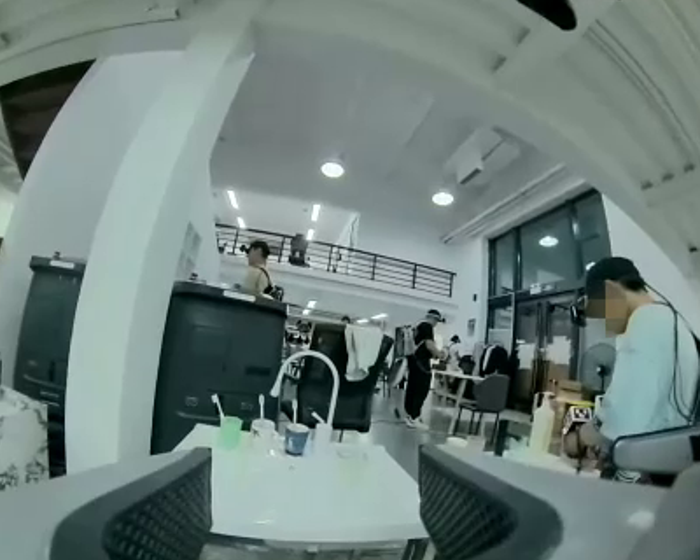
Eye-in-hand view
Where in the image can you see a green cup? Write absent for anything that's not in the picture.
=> [231, 434]
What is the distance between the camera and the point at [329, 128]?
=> 196.3 inches
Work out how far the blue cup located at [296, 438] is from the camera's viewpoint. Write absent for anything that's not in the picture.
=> 29.1 inches
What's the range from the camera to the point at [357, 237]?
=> 272.5 inches
